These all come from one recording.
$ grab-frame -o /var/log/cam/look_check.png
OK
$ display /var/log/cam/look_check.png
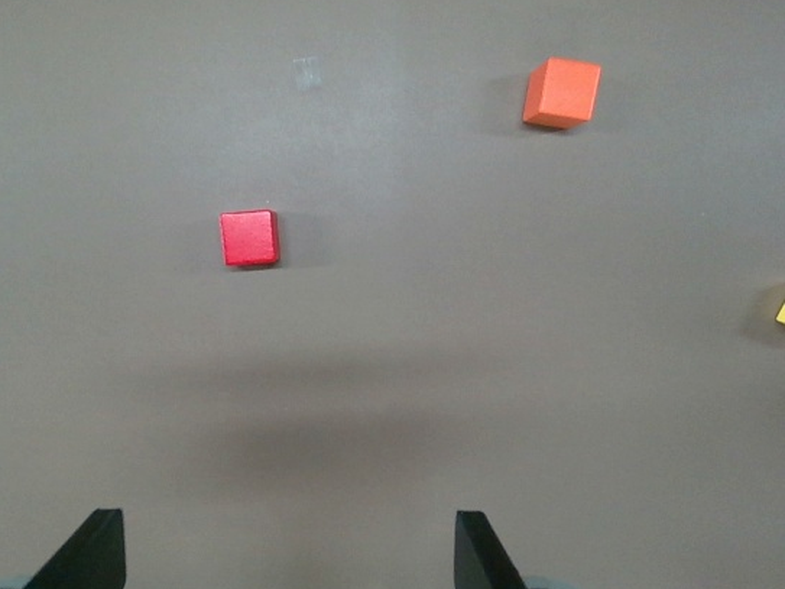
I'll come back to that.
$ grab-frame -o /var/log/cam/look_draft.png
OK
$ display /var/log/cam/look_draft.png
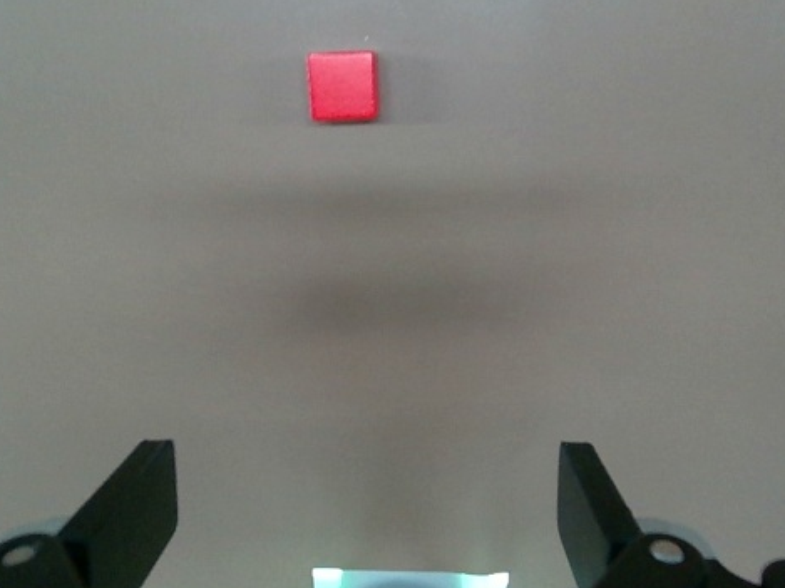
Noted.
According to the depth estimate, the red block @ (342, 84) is 48.2 cm from the camera.
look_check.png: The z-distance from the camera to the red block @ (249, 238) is 53.2 cm.
